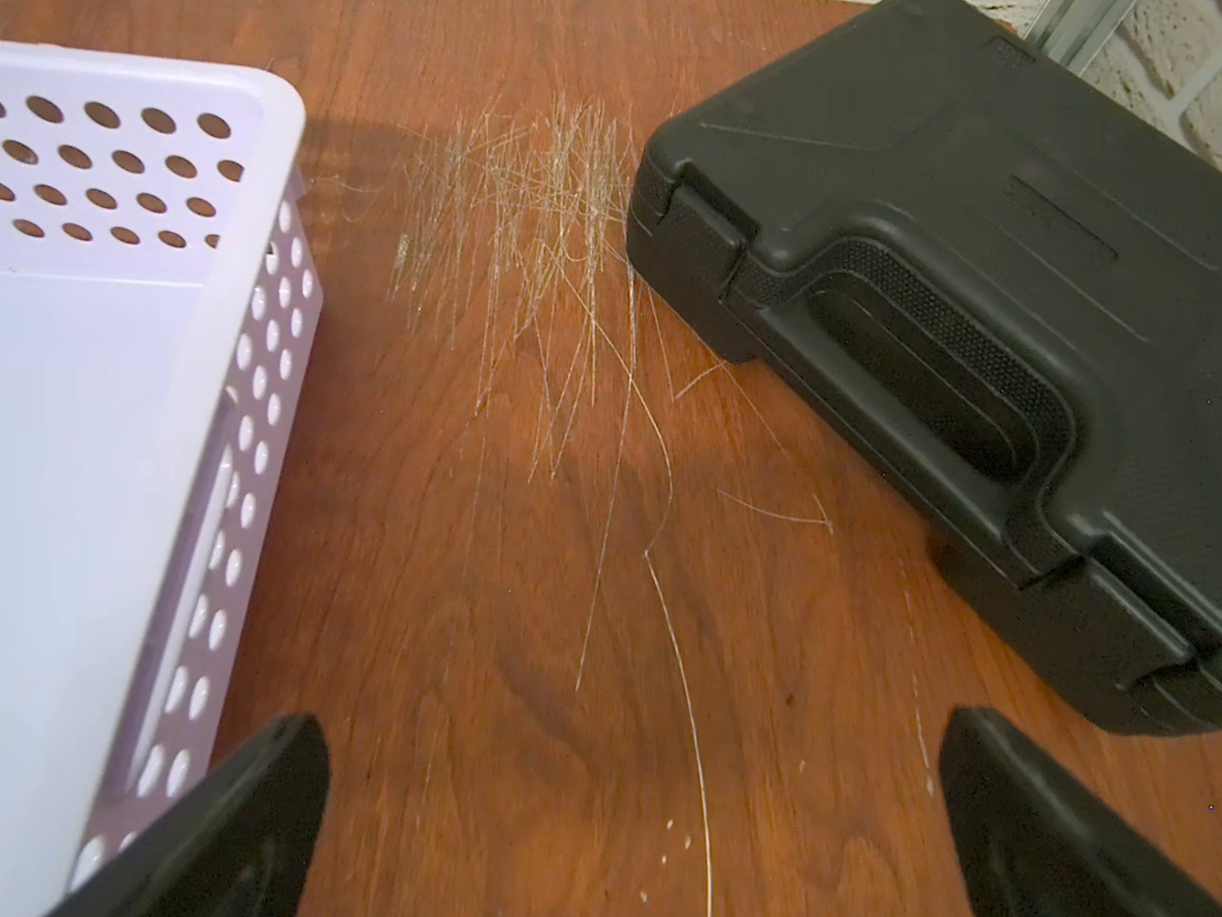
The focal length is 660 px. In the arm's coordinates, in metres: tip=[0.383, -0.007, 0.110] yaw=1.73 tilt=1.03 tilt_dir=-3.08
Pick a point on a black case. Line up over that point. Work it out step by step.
Black case: at (1107, 362)
Where the gripper would land: (585, 783)
Gap right in the image ≈ 0.145 m
Gap up in the image ≈ 0.099 m
Image right, in the arm's axes = (cos(yaw), sin(yaw)) = (cos(1.73), sin(1.73)) = (-0.159, 0.987)
Image up, in the arm's axes = (-sin(yaw), cos(yaw)) = (-0.987, -0.159)
Move = gap right × image right + gap up × image up = 0.145 × (-0.159, 0.987) + 0.099 × (-0.987, -0.159) = (-0.121, 0.127) m
Goal = tip + move = (0.383, -0.007) + (-0.121, 0.127) = (0.262, 0.120) m
Distance to move = √((-0.121)² + 0.127²) = 0.175 m
Lined up before the move (within 0.02 m)? 0.175 ≥ 0.02, so no
